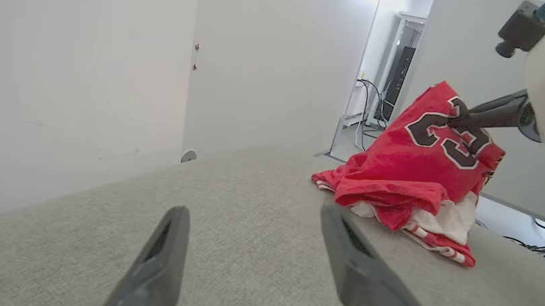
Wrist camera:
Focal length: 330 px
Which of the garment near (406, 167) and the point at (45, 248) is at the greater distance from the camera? the garment near (406, 167)
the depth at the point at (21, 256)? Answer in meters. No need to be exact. 0.21 m
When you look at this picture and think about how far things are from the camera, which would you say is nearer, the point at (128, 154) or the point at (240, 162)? the point at (240, 162)
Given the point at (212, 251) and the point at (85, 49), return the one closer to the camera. the point at (212, 251)
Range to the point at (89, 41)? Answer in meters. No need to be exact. 0.41 m
